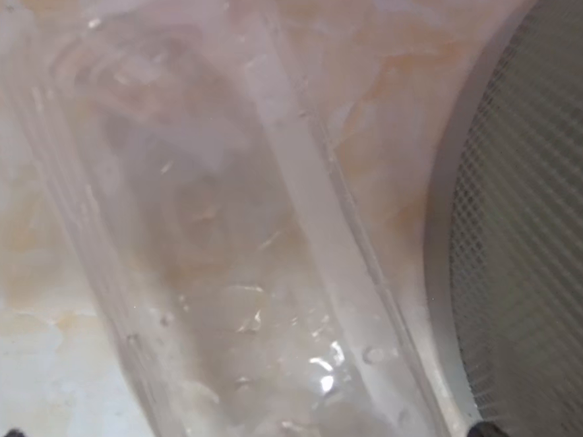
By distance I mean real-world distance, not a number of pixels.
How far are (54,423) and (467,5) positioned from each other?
0.618 feet

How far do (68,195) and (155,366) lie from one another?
0.189 feet

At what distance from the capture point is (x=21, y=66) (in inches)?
5.03

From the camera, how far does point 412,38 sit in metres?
0.154

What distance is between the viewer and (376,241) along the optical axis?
15.4 cm

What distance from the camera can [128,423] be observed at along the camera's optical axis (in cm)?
13.9

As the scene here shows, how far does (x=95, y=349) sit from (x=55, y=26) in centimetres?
9.6

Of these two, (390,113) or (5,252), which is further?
(390,113)

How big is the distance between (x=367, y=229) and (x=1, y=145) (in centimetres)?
12.0

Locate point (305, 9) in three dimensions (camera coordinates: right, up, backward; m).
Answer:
(0.004, 0.065, -0.146)

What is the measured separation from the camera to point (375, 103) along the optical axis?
152 mm

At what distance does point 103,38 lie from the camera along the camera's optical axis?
133 millimetres

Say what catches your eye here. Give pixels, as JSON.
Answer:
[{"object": "clear bottle", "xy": [181, 152]}]

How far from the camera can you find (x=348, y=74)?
15.0 cm

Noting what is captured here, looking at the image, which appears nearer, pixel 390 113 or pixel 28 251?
pixel 28 251

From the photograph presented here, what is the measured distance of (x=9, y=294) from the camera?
0.130 meters

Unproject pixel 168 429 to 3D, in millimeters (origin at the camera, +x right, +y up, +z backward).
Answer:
(-40, -63, -141)
